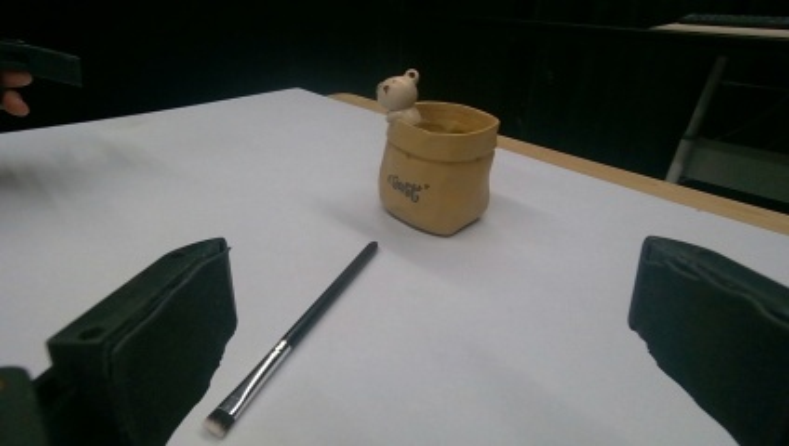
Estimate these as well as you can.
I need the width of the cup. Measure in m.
roughly 0.076m
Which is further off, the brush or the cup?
the cup
